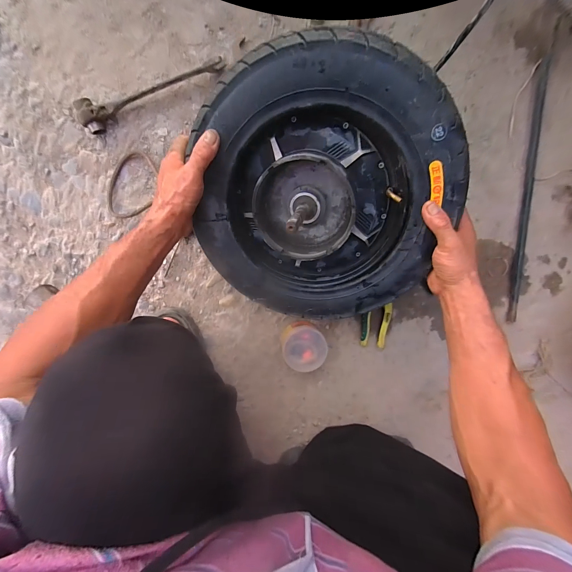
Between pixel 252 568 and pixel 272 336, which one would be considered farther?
pixel 272 336

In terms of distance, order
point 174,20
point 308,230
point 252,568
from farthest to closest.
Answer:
1. point 174,20
2. point 308,230
3. point 252,568

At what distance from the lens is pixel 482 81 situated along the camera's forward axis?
0.526m

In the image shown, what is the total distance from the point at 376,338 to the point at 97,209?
614 mm

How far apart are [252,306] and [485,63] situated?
65.2 centimetres

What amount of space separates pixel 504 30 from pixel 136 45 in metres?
0.689

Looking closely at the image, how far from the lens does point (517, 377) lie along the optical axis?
307mm

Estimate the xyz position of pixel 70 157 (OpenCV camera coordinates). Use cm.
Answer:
(-40.9, -24.4, 52.2)

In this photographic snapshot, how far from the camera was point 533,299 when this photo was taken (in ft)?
1.887

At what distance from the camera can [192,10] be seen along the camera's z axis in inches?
19.81

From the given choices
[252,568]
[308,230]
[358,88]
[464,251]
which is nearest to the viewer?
[252,568]

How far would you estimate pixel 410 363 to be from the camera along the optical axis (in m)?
0.579

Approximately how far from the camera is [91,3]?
0.495m

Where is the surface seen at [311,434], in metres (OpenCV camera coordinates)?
(0.053, 0.312, 0.575)

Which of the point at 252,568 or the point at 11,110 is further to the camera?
the point at 11,110

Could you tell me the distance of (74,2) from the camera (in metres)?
0.491

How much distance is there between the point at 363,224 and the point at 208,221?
0.225m

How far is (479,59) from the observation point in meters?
0.525

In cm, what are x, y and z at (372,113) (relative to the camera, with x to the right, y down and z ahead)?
(9.8, -19.5, 31.0)

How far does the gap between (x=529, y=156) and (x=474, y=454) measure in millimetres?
562

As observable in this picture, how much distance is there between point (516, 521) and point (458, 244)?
0.288 m

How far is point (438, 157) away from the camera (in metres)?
0.319

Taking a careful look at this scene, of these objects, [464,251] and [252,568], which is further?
[464,251]
